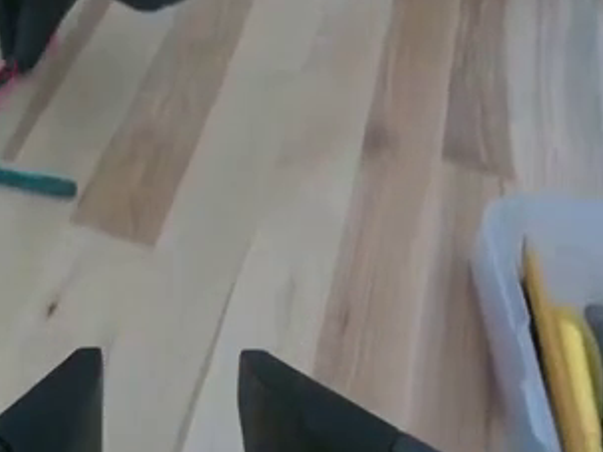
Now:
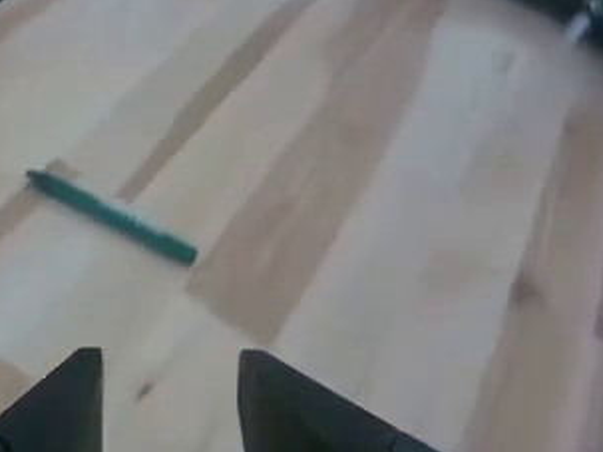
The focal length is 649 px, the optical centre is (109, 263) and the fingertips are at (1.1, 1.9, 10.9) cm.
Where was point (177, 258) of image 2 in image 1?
[60, 194]
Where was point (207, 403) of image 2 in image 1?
[107, 308]
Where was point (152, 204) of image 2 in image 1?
[31, 155]
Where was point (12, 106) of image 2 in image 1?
out of view
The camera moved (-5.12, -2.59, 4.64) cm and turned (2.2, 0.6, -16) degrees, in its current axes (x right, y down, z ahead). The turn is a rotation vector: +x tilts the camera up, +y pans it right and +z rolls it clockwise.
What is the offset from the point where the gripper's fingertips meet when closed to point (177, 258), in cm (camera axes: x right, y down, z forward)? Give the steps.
In image 1: (60, 194)
Lens distortion: small
Corrected for the turn = (60, 194) rotated by (-2.2, -0.6, 16) degrees = (71, 207)
Shift in x = 71 - 177 = -106 px
Pixels from centre = 71 - 109 = -38 px
Depth = (focal length * move right - pixels from centre * move ahead) / shift = (649 * (-5.12) - (-38) * 4.64) / (-106) = (-3322.88 - (-176.32)) / (-106) = -3146.56 / (-106) = 29.7 cm
Right of the camera = (x - centre x) * depth / focal length = (177 - 109) * 29.7 / 649 = 3.1 cm
Down from the camera = (y - centre y) * depth / focal length = (258 - 263) * 29.7 / 649 = -0.2 cm
Offset = (right, down, depth) - fingertips = (3.1, -0.2, 29.7) - (1.1, 1.9, 10.9) = (2.0, -2.1, 18.8) cm
Between the fingers? no
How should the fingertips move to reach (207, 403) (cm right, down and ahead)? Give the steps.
In image 1: (107, 308)
Lens distortion: small
Corrected for the turn = (107, 308) rotated by (-2.2, -0.6, 16) degrees = (84, 330)
Shift in x = 84 - 207 = -123 px
Pixels from centre = 84 - 109 = -25 px
Depth = (focal length * move right - pixels from centre * move ahead) / shift = (649 * (-5.12) - (-25) * 4.64) / (-123) = (-3322.88 - (-116)) / (-123) = -3206.88 / (-123) = 26.1 cm
Right of the camera = (x - centre x) * depth / focal length = (207 - 109) * 26.1 / 649 = 3.9 cm
Down from the camera = (y - centre y) * depth / focal length = (403 - 263) * 26.1 / 649 = 5.6 cm
Offset = (right, down, depth) - fingertips = (3.9, 5.6, 26.1) - (1.1, 1.9, 10.9) = (2.8, 3.7, 15.2) cm
Between the fingers? no
